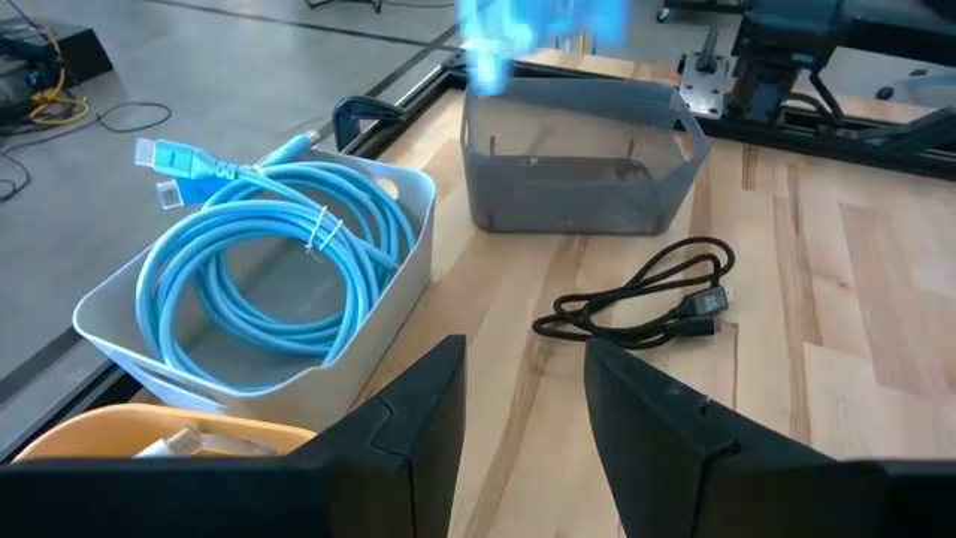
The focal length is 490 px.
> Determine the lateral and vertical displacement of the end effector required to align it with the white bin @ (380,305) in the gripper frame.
left: 73 mm and down: 64 mm
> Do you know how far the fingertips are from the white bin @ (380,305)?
201 mm
